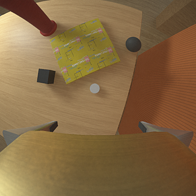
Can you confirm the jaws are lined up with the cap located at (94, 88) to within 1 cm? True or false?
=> false
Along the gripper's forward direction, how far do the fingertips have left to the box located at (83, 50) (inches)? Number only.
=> 11.2
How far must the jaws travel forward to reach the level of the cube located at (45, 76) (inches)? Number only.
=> 9.7
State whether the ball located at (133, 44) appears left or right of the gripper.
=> right
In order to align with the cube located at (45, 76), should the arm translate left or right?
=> left
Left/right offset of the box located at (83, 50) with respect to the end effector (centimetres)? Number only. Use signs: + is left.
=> +5.8
